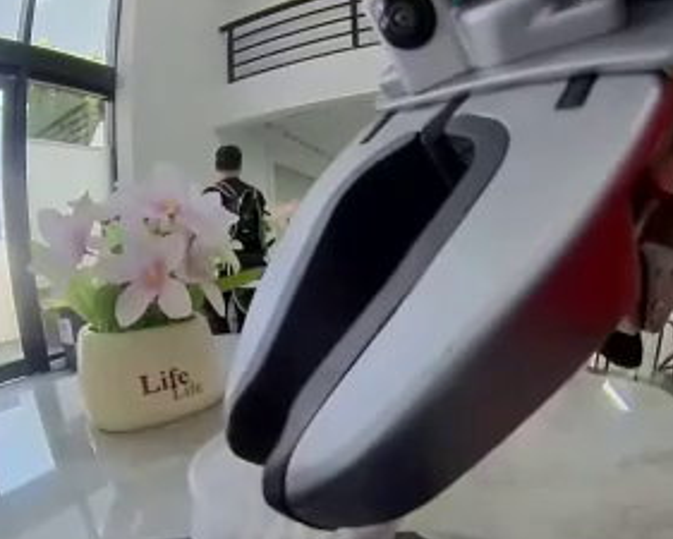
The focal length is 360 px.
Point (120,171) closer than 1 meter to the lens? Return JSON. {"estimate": false}
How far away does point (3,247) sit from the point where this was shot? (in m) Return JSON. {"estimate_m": 2.219}
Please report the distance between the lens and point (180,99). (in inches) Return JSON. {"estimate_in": 142.9}
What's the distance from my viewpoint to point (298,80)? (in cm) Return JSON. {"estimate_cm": 378.1}
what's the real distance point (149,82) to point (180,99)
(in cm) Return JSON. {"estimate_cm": 42.4}
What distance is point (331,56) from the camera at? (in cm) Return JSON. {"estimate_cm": 362.4}
